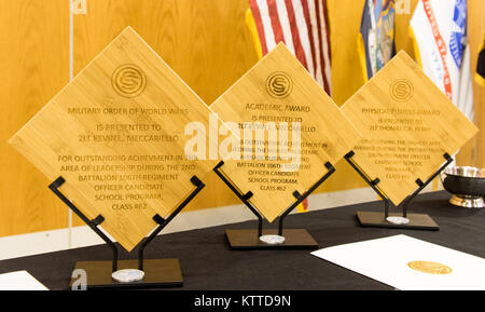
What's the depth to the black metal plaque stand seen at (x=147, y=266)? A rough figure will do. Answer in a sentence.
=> The black metal plaque stand seen at (x=147, y=266) appears at a camera distance of 102 centimetres.
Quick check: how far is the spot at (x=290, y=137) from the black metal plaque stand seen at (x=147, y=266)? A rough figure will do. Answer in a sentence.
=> The distance from the spot at (x=290, y=137) to the black metal plaque stand seen at (x=147, y=266) is 29 centimetres.
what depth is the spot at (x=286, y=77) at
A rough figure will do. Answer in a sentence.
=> Seen from the camera, the spot at (x=286, y=77) lies at a depth of 113 centimetres.
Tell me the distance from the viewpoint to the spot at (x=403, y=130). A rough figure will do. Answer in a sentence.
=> The camera sees the spot at (x=403, y=130) at a depth of 128 centimetres.
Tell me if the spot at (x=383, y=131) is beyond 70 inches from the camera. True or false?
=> false
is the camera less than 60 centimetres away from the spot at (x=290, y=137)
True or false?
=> false
